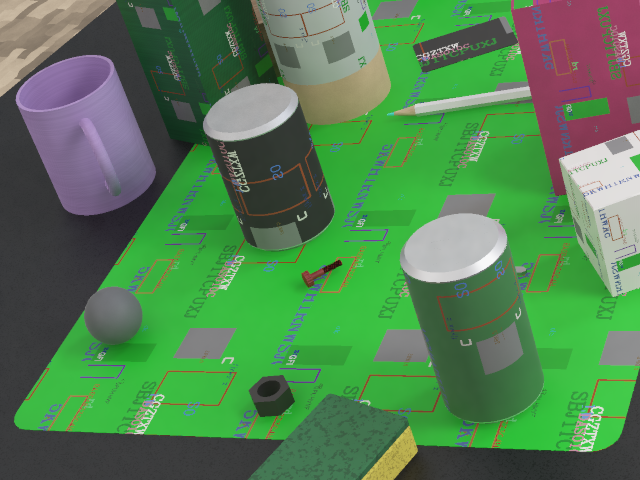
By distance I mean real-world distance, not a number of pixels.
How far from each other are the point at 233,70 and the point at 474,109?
0.21 meters

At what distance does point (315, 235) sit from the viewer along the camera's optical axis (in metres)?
1.24

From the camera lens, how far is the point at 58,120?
1.31 m

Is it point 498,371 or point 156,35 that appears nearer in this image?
point 498,371

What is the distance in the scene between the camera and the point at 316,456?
996 millimetres

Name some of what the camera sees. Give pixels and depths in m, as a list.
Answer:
- ball (113, 315): 1.173 m
- can (473, 317): 0.967 m

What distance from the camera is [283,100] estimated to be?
1199 millimetres

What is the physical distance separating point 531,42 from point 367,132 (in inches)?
9.91

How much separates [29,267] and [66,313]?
0.09m

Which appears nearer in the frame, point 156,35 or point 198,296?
point 198,296

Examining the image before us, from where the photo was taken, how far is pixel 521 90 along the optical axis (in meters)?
1.31

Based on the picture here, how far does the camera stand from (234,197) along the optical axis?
4.012 feet

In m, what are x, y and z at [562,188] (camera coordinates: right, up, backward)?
(0.178, 0.038, -1.192)

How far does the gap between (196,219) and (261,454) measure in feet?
1.00

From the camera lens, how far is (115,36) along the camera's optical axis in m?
1.63

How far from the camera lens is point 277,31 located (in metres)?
1.33

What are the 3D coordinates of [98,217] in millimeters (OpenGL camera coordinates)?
(-185, 19, -1357)

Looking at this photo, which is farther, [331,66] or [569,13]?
[331,66]
